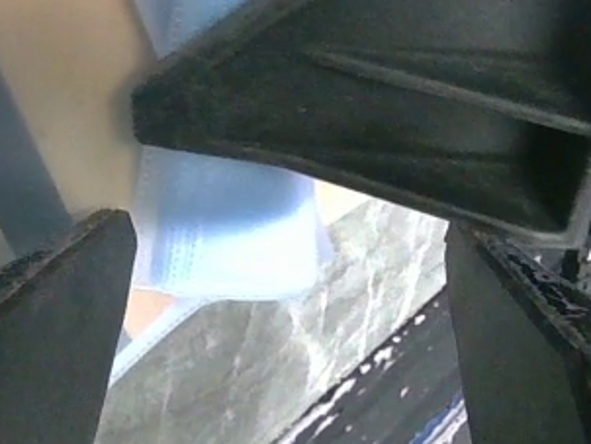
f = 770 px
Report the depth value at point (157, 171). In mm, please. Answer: In camera coordinates, point (157, 171) has a depth of 156 mm.
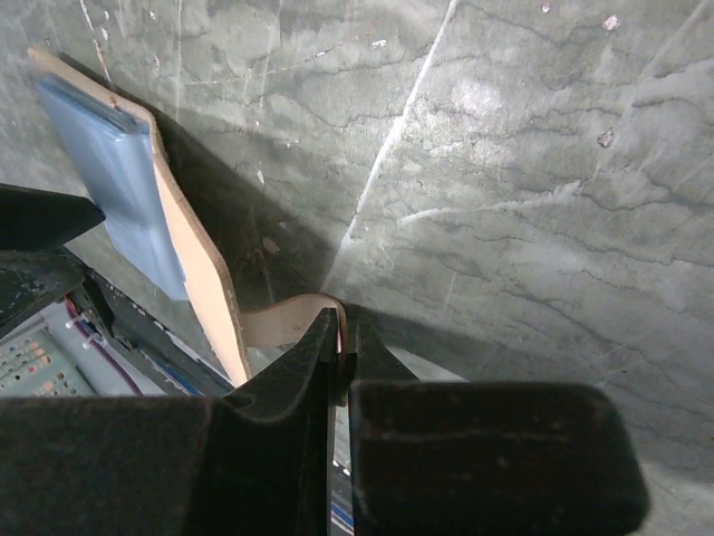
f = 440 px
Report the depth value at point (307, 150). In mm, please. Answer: In camera coordinates, point (307, 150) has a depth of 124 mm.
